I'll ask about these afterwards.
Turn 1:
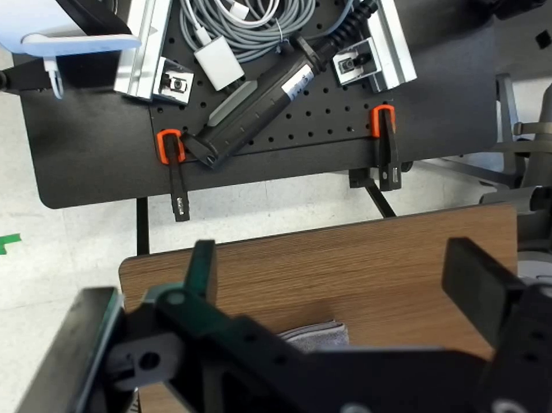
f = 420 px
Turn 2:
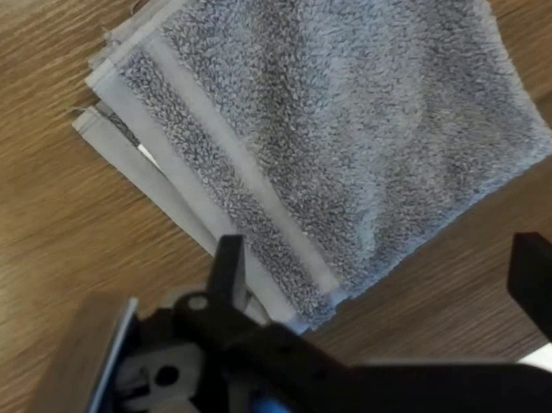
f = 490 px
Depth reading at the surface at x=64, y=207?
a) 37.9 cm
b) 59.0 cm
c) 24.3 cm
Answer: c)
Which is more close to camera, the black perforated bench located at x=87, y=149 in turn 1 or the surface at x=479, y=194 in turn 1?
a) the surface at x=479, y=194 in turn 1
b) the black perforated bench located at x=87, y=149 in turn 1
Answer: b)
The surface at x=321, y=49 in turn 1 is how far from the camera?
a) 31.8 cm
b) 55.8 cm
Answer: b)
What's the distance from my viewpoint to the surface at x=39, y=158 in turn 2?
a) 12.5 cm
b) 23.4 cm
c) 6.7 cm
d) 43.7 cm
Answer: b)
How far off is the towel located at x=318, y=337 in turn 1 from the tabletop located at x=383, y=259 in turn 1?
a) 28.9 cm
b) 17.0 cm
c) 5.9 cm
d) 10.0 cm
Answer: b)
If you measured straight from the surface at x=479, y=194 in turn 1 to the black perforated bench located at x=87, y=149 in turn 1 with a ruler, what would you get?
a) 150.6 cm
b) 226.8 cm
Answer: a)
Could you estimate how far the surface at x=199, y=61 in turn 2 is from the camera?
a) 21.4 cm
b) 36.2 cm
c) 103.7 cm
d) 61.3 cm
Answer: a)
